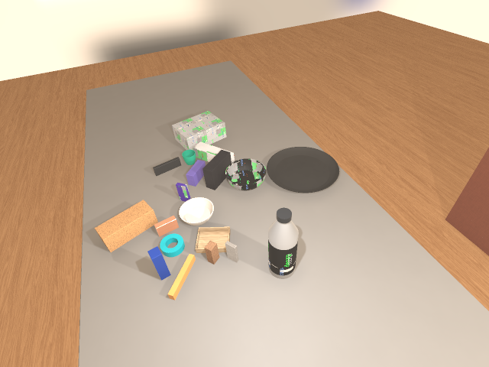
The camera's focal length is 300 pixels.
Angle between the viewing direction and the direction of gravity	48 degrees
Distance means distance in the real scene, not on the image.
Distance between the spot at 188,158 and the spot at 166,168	8.1cm
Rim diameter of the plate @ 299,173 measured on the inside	22.3cm
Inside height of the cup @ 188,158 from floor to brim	3.4cm
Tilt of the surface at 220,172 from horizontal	90 degrees
